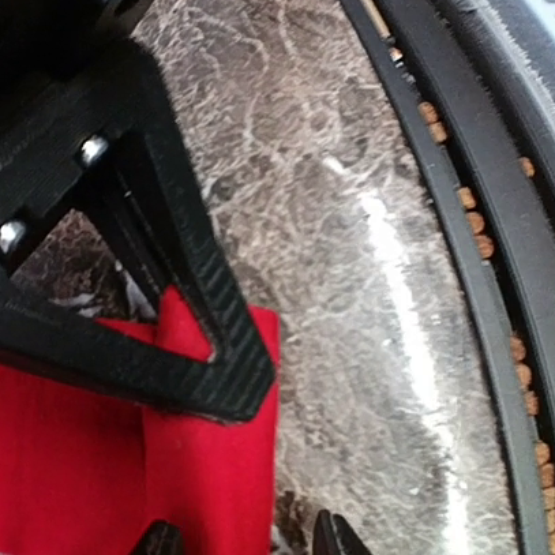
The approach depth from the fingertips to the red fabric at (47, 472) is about 2.9 cm.
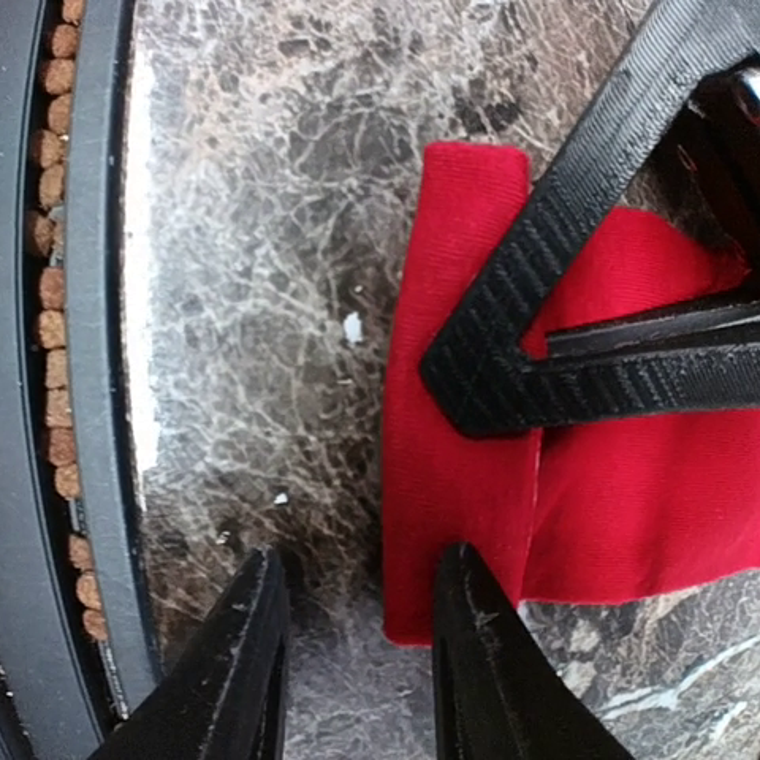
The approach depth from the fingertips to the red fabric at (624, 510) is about 1.6 cm.
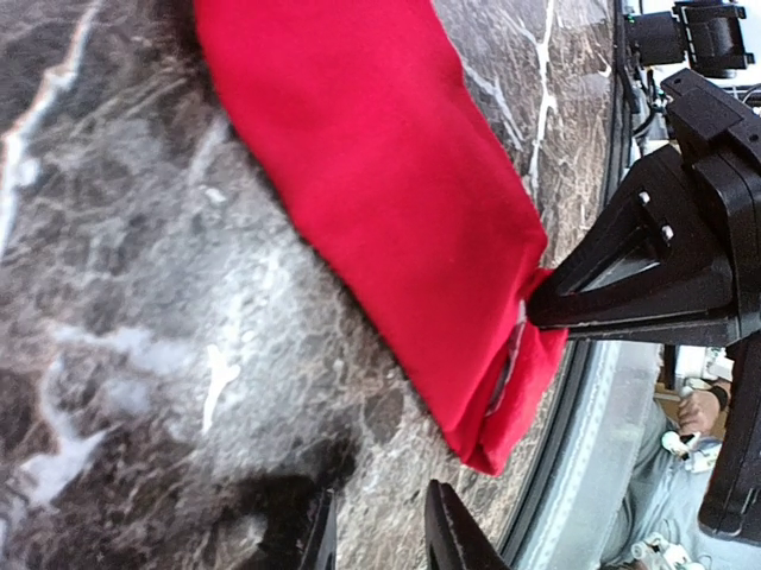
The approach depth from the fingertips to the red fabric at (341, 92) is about 3.3 cm.
